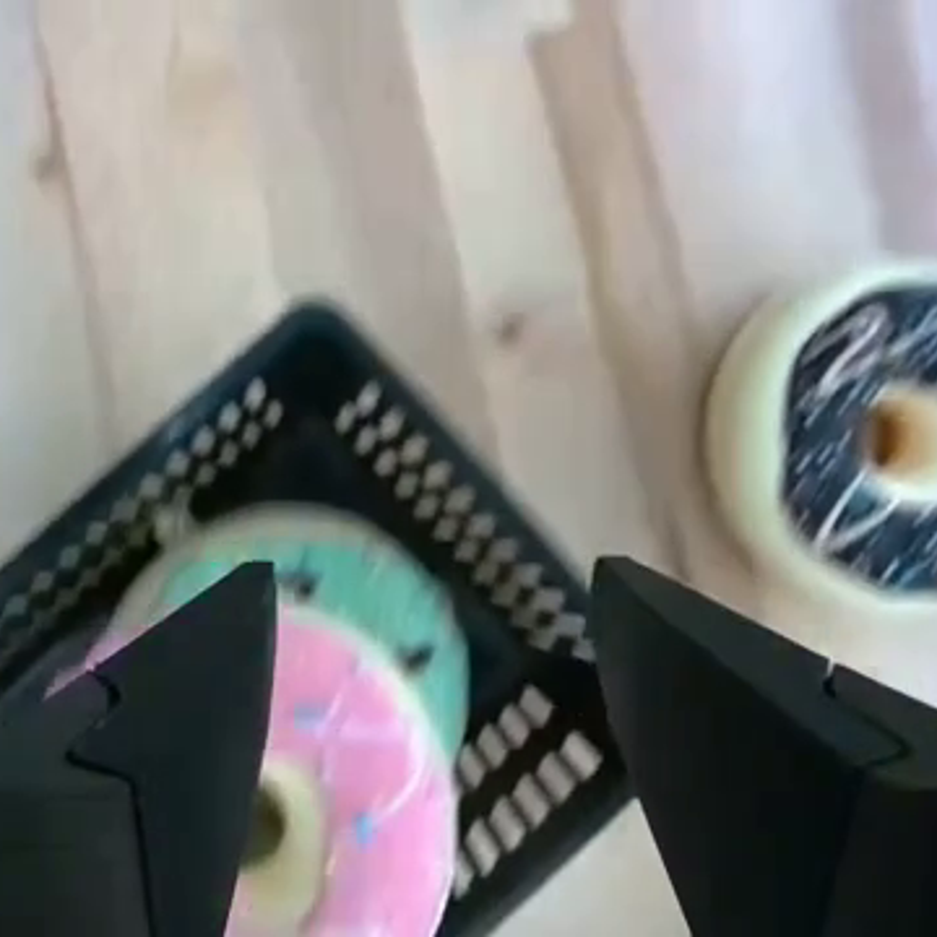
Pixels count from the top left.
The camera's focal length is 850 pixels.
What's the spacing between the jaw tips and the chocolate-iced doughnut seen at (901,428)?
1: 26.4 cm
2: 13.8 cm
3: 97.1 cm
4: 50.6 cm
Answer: 2: 13.8 cm
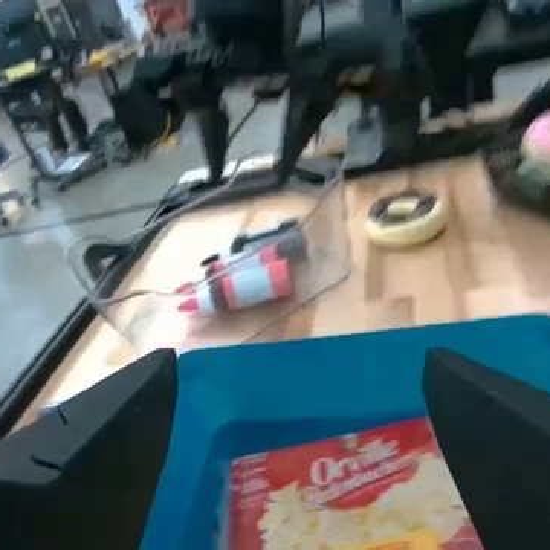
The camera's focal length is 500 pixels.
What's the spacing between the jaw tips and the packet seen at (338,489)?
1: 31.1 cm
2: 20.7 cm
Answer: 2: 20.7 cm
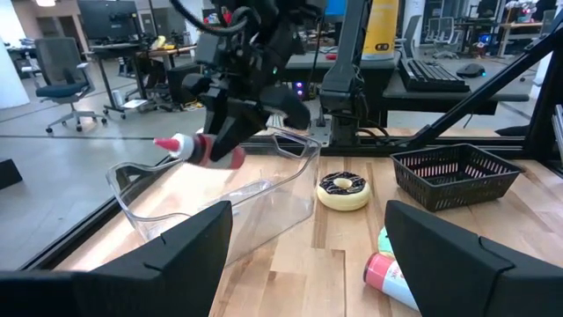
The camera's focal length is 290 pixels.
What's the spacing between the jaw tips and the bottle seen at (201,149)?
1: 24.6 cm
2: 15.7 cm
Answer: 1: 24.6 cm
